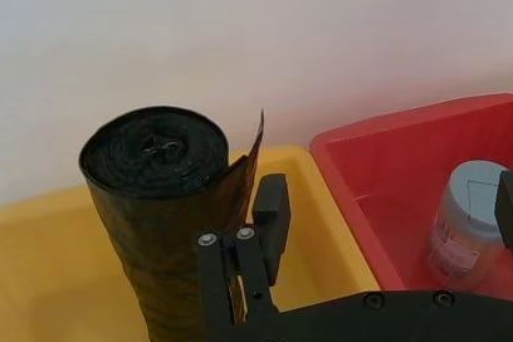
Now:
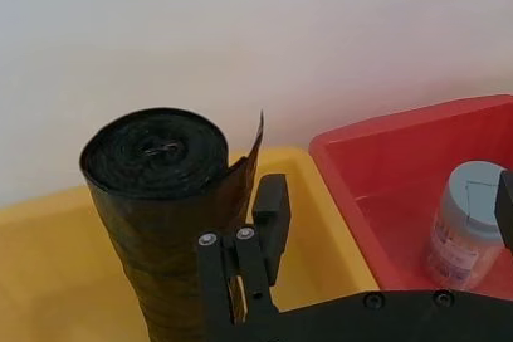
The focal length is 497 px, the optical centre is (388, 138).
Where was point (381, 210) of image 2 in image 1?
[381, 209]
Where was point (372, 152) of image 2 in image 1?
[373, 151]
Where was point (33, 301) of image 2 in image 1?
[32, 300]
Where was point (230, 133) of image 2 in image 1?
[230, 132]
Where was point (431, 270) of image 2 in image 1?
[432, 270]
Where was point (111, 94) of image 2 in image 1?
[110, 93]
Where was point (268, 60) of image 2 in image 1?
[268, 59]
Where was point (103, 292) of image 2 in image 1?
[103, 291]
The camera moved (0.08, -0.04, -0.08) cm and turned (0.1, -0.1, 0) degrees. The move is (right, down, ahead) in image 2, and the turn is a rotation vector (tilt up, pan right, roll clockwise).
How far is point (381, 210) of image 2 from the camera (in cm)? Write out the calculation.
In image 1: (381, 209)
Lens distortion: small
Without the rotation = (381, 209) rotated by (-0.1, 0.1, 0) degrees = (382, 210)
Disparity in x = 382 − 381 = 1 px, too small to triangulate
Depth ≈ 39.6 cm
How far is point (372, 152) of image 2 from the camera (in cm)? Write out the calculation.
In image 1: (373, 151)
Lens distortion: small
Without the rotation = (373, 151) rotated by (-0.1, 0.1, 0) degrees = (374, 152)
Disparity in x = 374 − 372 = 2 px, too small to triangulate
Depth ≈ 37.1 cm
